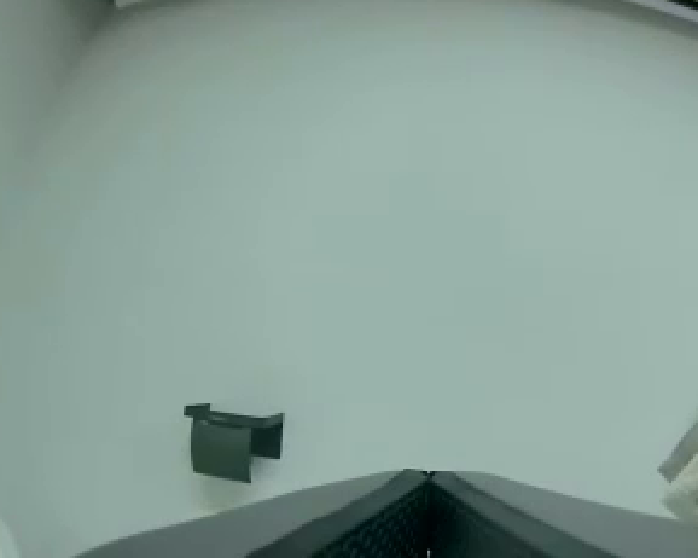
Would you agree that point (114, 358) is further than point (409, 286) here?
Yes

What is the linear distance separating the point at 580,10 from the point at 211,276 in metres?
1.602

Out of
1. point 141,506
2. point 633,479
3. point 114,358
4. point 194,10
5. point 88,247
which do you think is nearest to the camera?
point 633,479

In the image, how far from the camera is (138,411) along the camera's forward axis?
898 millimetres

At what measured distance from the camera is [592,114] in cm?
89.7

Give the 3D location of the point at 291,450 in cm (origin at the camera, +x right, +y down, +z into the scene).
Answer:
(-14.2, 38.9, 80.1)

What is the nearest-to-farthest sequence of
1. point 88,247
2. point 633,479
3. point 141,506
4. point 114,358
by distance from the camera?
point 633,479, point 141,506, point 114,358, point 88,247

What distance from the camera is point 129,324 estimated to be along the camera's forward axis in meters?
0.973

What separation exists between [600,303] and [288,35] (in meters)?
1.340

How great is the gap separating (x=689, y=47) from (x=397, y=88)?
124.8cm

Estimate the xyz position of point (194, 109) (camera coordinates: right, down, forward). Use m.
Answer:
(-0.532, -0.558, 1.160)

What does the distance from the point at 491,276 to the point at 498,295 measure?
51mm

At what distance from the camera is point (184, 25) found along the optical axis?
1343 mm

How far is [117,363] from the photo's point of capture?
0.949 metres

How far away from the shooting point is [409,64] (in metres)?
1.057

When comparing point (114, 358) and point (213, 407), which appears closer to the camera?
point (213, 407)

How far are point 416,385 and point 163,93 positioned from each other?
4.291 feet

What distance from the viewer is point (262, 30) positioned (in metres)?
1.232

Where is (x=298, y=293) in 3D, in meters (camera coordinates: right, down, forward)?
(-0.124, 0.035, 0.902)

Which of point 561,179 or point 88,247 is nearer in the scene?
point 561,179

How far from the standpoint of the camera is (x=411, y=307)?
83.8 cm

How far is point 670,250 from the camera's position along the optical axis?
29.36 inches

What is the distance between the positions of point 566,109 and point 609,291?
578 mm
